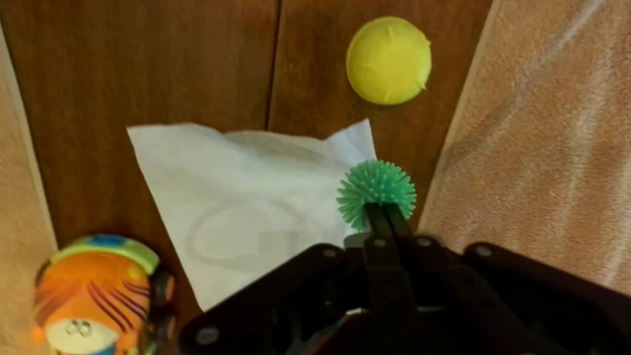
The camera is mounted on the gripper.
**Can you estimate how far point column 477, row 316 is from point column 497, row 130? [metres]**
approx. 0.235 m

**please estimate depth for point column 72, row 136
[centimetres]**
approx. 27.3 cm

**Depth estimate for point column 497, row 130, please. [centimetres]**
approx. 28.3 cm

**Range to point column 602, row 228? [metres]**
approx. 0.319 m

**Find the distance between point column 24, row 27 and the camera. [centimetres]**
approx. 24.4 cm

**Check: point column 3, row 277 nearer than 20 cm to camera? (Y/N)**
N

